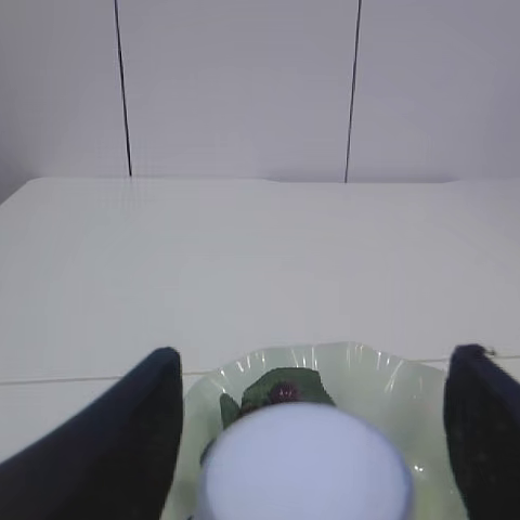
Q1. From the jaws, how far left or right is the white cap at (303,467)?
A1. 2 millimetres left, roughly.

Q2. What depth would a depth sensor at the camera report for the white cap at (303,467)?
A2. About 89 millimetres from the camera.

